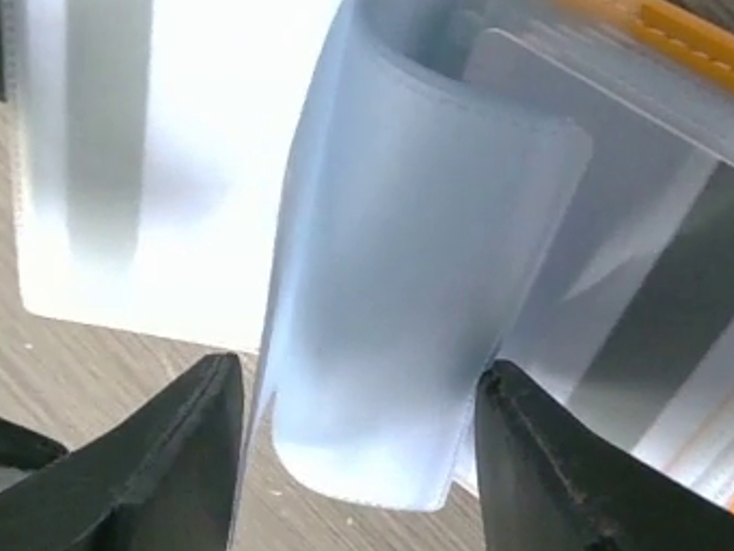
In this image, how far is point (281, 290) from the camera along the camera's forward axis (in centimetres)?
15.1

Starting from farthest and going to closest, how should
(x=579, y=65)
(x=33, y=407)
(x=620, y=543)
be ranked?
(x=33, y=407) → (x=579, y=65) → (x=620, y=543)

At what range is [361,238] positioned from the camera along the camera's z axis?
131 mm

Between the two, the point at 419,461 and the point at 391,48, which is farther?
the point at 419,461

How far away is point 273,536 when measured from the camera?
0.851 ft

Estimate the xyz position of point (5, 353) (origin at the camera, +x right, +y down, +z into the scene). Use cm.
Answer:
(-11.3, 2.4, 29.3)

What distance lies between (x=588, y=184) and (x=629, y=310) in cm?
2.0

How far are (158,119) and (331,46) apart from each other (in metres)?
0.039

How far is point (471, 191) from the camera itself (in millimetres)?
121

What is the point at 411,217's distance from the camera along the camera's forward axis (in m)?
0.126

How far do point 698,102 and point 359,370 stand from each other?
63mm

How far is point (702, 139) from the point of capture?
0.114 m

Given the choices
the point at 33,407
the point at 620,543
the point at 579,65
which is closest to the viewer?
the point at 620,543

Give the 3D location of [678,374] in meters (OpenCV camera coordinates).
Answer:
(0.045, 0.014, 0.134)

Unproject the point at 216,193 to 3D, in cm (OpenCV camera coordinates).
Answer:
(-2.6, -1.4, 16.0)

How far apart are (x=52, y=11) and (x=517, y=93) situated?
0.070m

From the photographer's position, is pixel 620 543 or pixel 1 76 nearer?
pixel 620 543

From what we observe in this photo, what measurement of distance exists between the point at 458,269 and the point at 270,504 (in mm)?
140

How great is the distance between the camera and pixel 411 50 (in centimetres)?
12.2

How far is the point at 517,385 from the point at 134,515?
0.059m

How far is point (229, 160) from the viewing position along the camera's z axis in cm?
15.5

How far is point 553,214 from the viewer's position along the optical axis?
0.124 meters

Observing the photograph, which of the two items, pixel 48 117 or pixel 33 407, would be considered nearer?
pixel 48 117
